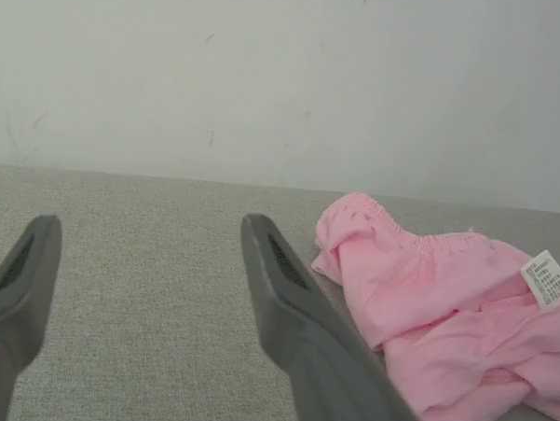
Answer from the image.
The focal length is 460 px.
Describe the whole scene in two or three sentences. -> A crumpled piece of pink fabric with a white tag lies on a grey, textured surface, towards the right side of the view. Two dark gripper fingers reach in from the bottom and left, and a plain pale wall fills the background.
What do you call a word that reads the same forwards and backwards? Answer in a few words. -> A palindrome
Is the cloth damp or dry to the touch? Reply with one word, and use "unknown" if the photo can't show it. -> Unknown
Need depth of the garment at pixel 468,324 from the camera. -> 0.290 m
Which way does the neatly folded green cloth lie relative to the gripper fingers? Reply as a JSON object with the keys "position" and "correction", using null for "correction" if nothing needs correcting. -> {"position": "to the right of the gripper fingers", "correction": "the cloth is pink and crumpled, not green and neatly folded"}
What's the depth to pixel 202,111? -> 0.602 m
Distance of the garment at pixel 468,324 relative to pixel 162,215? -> 0.226 m
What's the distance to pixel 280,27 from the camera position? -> 0.572 m
